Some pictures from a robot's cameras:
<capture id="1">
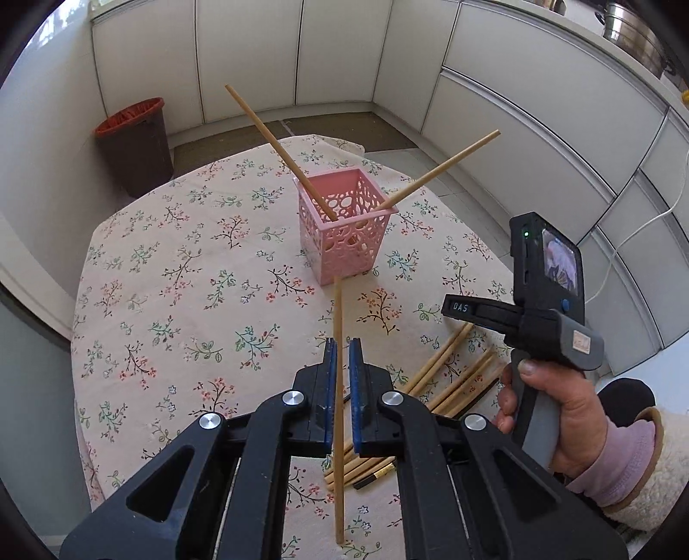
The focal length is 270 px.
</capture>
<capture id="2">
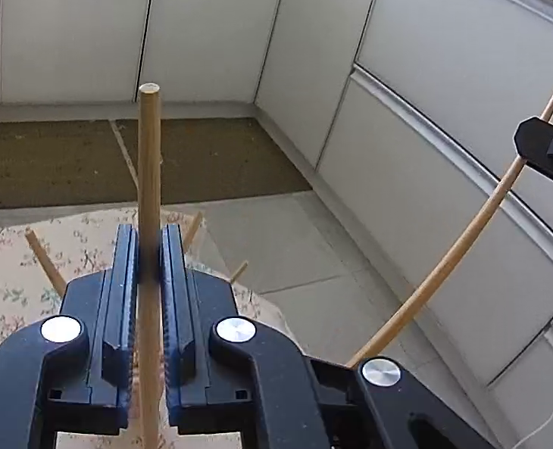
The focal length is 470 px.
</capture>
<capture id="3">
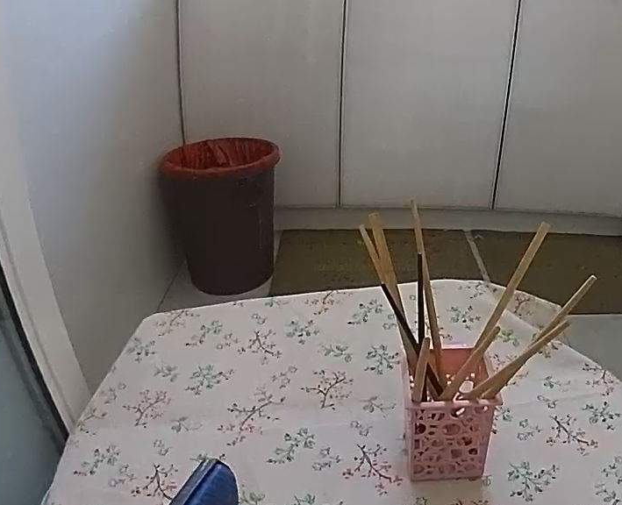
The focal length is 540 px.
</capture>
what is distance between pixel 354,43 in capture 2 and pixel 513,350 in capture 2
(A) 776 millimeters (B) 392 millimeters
A
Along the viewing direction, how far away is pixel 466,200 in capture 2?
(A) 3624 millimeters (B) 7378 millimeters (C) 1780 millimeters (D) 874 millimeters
D
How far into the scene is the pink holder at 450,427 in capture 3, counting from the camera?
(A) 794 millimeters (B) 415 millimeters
B
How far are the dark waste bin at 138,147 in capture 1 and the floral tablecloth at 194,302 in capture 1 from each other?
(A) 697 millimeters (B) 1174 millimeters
A
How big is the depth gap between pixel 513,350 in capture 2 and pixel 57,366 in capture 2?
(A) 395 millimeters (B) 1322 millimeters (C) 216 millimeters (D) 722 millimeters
D
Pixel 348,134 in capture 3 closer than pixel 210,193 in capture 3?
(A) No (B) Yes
A
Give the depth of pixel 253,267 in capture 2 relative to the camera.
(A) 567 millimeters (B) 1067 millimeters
B
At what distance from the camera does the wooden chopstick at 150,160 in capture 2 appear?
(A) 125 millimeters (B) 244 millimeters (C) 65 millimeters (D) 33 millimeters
A
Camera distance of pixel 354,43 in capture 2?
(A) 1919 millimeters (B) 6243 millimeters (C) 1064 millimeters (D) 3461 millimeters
C
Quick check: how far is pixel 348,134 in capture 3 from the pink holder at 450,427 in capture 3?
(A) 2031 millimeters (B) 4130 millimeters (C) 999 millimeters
C
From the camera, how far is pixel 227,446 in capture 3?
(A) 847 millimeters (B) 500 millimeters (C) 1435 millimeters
B
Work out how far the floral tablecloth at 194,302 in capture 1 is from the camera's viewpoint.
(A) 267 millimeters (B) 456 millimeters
A
